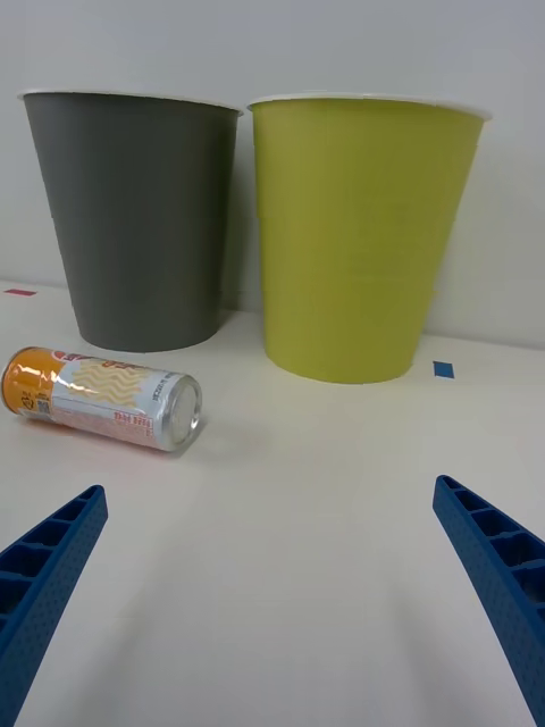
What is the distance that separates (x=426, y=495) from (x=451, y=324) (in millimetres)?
322

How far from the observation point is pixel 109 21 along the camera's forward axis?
0.476m

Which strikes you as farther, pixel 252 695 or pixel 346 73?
pixel 346 73

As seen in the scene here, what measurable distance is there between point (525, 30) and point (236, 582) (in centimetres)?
51.8

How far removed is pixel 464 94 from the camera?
1.430ft

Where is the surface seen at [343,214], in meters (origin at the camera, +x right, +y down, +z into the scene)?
(0.056, -0.117, 0.345)

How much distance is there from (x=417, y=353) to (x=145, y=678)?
408mm

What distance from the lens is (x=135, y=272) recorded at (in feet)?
1.369

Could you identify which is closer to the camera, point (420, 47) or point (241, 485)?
point (241, 485)

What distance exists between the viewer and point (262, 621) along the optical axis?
0.198 m

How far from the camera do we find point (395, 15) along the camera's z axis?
42.0 centimetres

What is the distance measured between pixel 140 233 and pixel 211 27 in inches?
9.65

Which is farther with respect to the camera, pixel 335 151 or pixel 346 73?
pixel 346 73

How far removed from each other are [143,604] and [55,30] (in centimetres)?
59.4

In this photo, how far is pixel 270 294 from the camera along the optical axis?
1.390 feet

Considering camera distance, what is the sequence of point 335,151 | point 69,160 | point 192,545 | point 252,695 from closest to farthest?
point 252,695
point 192,545
point 335,151
point 69,160

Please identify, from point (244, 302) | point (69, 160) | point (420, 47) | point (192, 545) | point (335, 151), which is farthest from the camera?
point (244, 302)

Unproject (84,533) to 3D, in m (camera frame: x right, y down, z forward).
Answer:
(-0.055, 0.050, 0.131)

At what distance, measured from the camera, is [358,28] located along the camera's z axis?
1.412ft

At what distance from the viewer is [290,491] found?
0.278m

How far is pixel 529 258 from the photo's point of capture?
1.613 feet

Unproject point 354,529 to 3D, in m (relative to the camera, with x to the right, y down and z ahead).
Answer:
(0.047, 0.093, 0.251)

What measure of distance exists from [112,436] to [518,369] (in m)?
0.405
